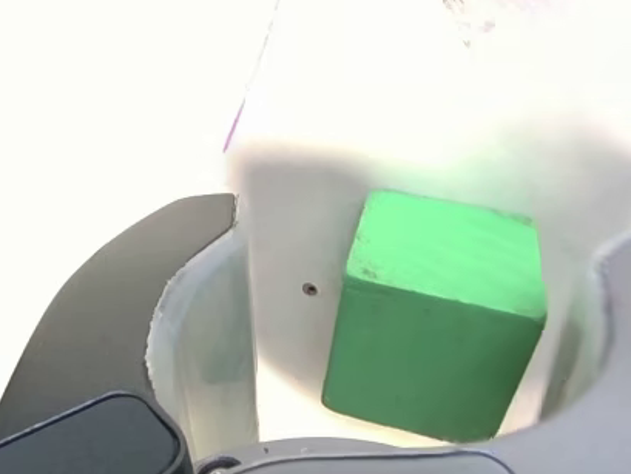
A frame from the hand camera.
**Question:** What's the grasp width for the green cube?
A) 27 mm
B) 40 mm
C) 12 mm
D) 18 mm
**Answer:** B)

